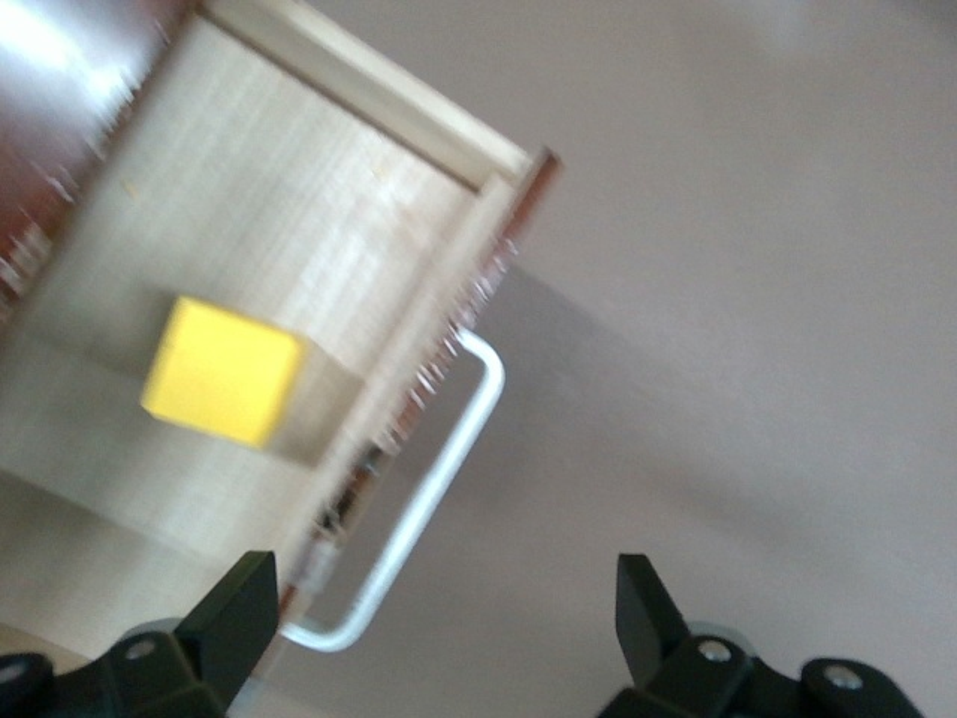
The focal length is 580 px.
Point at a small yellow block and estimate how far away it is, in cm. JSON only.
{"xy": [225, 370], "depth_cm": 25.0}
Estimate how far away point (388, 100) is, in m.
0.259
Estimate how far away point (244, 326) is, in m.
0.250
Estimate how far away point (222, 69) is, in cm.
26.6
